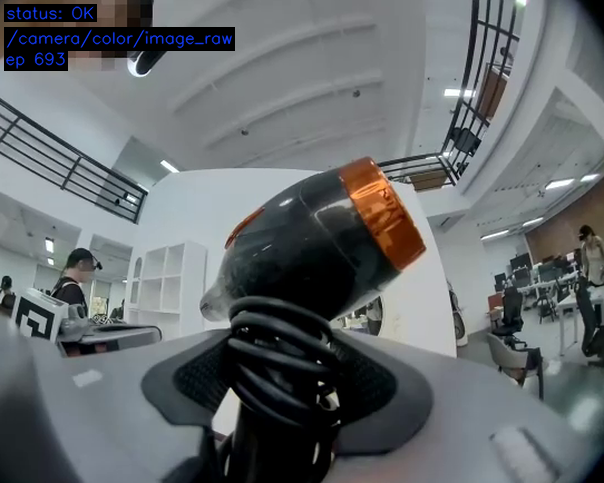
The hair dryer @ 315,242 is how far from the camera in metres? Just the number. 0.07
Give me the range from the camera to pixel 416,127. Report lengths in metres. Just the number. 3.75
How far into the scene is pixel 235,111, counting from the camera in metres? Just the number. 3.56
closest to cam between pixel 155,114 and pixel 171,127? pixel 155,114
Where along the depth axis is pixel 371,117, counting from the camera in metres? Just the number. 3.93
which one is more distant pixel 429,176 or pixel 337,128 pixel 337,128
